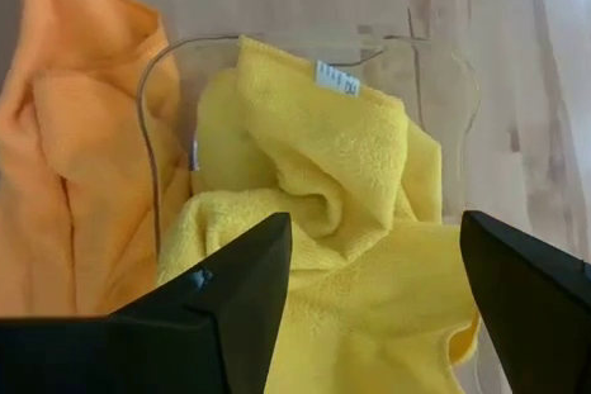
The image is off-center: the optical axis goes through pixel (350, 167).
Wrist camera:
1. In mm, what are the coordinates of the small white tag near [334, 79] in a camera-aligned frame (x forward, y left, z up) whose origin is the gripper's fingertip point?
(98, 18, 61)
